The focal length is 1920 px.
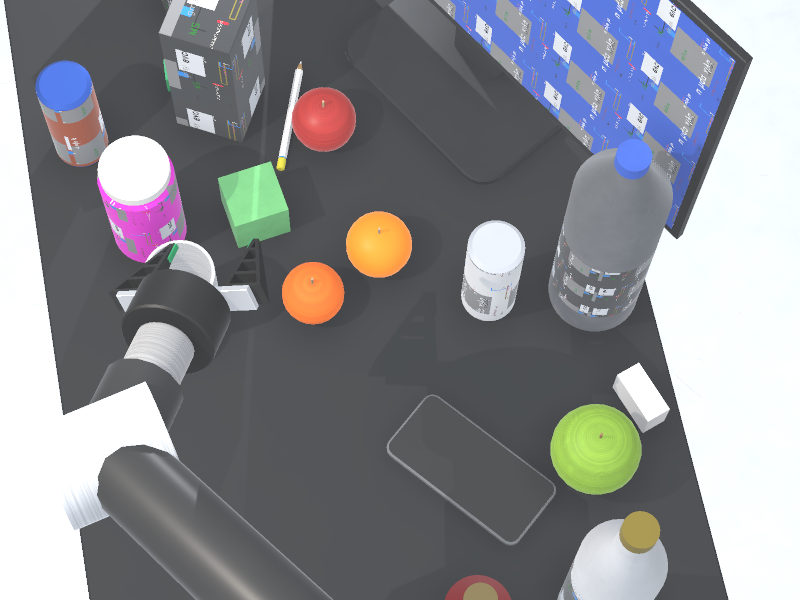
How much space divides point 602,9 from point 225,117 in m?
0.44

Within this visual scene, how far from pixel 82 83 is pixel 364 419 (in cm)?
41.5

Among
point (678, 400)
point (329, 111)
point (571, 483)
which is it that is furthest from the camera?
point (678, 400)

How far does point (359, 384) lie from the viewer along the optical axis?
1.85 metres

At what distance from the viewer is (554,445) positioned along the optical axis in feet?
5.84

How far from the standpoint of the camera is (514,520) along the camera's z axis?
5.905 feet

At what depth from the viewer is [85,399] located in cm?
184.3

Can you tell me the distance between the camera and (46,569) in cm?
250.9

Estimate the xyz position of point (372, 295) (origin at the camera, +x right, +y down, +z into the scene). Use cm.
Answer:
(-2.7, -0.4, 188.6)

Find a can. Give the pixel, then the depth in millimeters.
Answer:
(492, 270), 1756 millimeters

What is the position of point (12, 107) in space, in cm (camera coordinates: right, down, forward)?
(-55.3, -27.5, 274.4)

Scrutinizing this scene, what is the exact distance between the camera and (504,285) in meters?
1.79

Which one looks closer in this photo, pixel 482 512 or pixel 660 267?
pixel 482 512

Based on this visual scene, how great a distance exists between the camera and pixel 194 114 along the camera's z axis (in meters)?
1.92

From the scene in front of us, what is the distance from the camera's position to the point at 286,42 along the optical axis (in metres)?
1.98

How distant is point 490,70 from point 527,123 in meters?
0.07

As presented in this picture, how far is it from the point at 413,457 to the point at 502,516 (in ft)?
0.33

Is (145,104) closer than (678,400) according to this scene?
Yes
